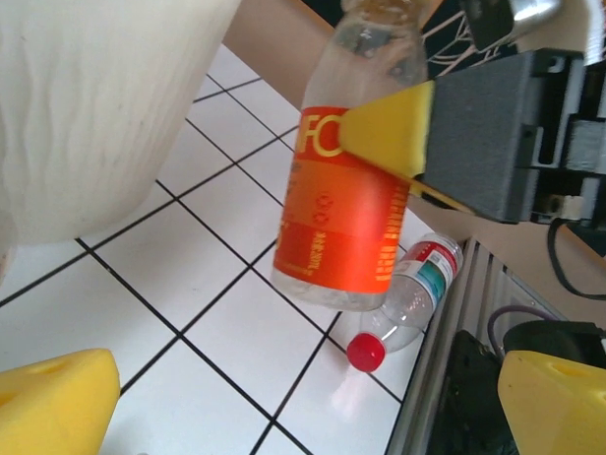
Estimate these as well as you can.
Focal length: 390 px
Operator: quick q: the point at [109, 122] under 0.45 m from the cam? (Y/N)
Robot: Y
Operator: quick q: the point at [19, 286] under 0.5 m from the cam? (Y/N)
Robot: Y
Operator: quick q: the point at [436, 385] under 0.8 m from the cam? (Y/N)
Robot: Y
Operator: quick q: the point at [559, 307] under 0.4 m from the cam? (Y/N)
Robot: N
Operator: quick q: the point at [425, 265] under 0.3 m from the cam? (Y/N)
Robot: N
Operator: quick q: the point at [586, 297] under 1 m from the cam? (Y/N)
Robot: Y
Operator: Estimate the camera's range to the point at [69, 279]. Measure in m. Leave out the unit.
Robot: 0.292
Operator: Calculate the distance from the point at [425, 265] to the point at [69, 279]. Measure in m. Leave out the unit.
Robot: 0.338
